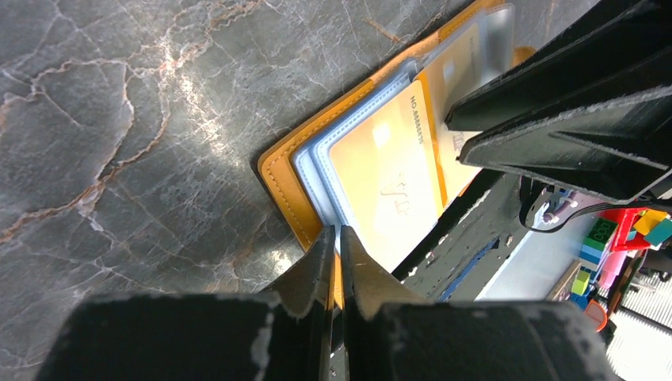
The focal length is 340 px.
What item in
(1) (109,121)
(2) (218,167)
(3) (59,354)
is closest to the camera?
(3) (59,354)

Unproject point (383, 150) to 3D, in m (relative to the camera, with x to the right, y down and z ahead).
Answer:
(0.018, -0.018, 0.150)

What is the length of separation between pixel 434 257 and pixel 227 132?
0.178 metres

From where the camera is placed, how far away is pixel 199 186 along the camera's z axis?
10.9cm

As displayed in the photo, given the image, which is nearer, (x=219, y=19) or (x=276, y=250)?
(x=219, y=19)

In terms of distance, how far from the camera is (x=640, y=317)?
325.3 centimetres

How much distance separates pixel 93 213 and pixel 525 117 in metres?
0.152

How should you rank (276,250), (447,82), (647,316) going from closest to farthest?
(276,250)
(447,82)
(647,316)

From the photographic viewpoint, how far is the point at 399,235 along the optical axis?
0.179 metres

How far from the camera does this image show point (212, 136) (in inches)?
4.18

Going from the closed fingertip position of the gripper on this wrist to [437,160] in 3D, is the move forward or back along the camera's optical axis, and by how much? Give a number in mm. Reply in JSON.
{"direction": "forward", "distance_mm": 30}

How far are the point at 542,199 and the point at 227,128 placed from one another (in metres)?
0.329

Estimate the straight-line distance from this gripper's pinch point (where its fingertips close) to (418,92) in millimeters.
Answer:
72

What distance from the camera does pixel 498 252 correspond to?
31.4 cm

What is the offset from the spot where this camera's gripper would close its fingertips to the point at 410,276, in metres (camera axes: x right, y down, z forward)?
(0.047, 0.037, 0.076)

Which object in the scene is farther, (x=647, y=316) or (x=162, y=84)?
(x=647, y=316)

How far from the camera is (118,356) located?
30 millimetres

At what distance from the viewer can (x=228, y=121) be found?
0.108 meters

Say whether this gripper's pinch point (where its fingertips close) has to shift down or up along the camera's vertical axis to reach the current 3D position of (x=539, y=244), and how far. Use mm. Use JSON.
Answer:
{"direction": "down", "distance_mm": 46}

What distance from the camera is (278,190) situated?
0.415ft

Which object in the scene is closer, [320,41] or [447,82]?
[320,41]

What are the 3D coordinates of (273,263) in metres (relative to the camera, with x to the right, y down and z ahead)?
(-0.028, 0.029, 0.141)

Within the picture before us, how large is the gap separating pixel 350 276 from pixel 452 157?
0.120 metres

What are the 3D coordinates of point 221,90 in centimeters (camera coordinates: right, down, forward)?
(-3.6, -3.1, 10.3)

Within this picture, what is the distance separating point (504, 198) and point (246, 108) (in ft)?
0.804

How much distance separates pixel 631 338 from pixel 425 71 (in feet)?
14.406

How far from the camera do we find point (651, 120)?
13.7 cm
